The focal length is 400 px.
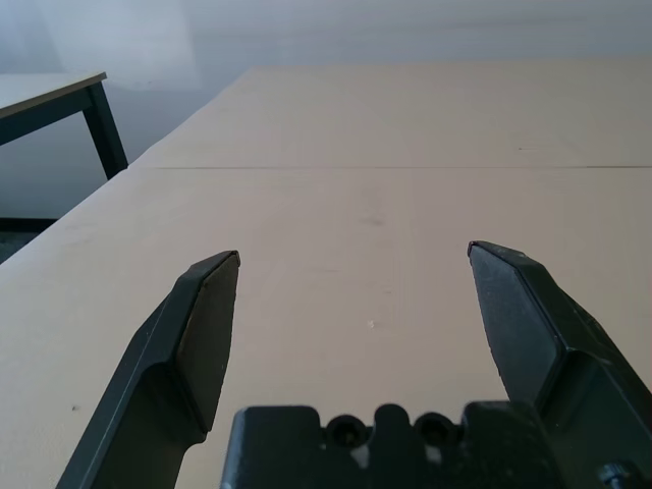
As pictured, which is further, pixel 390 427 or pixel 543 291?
pixel 543 291

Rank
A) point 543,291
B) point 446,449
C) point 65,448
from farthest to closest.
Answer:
point 65,448 → point 543,291 → point 446,449

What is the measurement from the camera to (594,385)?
0.073 meters

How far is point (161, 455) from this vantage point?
7.9 cm

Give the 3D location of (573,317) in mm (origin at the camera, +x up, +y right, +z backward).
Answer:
(-15, 50, -81)

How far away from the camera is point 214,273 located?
0.105m

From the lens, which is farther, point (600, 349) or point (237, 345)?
point (237, 345)

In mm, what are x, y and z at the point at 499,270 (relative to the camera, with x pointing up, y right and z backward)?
(-6, 44, -102)

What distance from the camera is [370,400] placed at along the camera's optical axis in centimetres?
20.1

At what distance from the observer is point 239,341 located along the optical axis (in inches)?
9.45

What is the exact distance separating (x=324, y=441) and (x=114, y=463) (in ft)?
0.113

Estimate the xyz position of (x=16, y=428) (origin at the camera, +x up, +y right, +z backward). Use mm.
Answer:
(-89, -150, -196)

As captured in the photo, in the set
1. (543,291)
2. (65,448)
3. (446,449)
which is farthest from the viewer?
(65,448)

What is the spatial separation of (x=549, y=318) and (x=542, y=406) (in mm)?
18

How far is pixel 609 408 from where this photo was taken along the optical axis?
70 millimetres

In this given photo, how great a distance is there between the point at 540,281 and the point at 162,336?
0.083 meters

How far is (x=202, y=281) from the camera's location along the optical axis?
9.9 cm

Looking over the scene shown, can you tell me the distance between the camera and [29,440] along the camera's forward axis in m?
0.190

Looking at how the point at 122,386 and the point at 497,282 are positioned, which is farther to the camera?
the point at 497,282

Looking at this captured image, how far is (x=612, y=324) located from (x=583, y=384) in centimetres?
20.0

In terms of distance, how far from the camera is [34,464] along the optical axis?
7.08 inches

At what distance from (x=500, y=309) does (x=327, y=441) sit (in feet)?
0.196

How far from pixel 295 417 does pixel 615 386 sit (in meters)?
0.055
